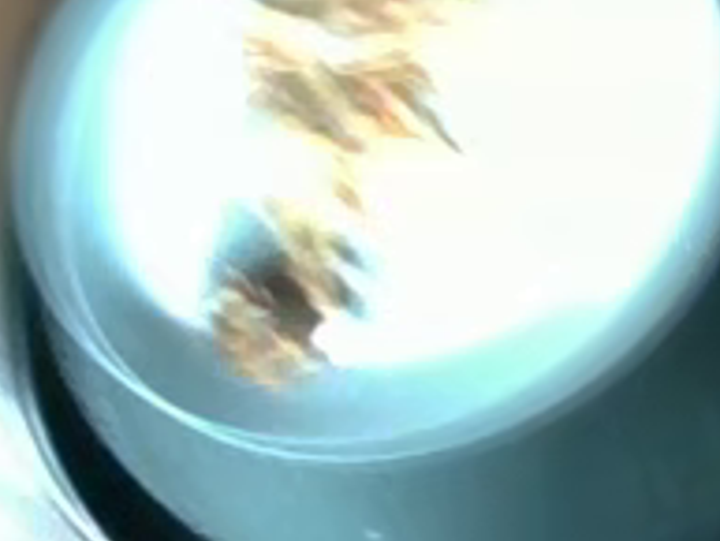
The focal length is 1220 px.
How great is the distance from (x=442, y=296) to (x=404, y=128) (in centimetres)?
6.5

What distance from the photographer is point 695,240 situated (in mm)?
380

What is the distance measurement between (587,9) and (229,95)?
0.098m

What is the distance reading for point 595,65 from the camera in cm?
33.0

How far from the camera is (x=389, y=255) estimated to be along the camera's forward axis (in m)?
0.349

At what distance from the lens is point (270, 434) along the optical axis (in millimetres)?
365

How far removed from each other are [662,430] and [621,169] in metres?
0.114

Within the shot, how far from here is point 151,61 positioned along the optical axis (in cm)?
29.3

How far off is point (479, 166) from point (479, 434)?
0.335 feet

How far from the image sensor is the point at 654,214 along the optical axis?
369 mm

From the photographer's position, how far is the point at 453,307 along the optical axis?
370 millimetres

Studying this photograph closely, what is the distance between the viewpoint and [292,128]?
312 mm

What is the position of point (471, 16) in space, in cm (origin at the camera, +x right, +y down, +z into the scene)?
(2.9, -6.6, 31.0)

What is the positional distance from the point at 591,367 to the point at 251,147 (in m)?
0.150

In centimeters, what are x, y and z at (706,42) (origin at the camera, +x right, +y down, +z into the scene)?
(9.8, -6.4, 33.4)

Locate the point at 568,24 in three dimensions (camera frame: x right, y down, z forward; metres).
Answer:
(0.056, -0.066, 0.319)

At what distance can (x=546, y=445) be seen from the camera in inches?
16.40
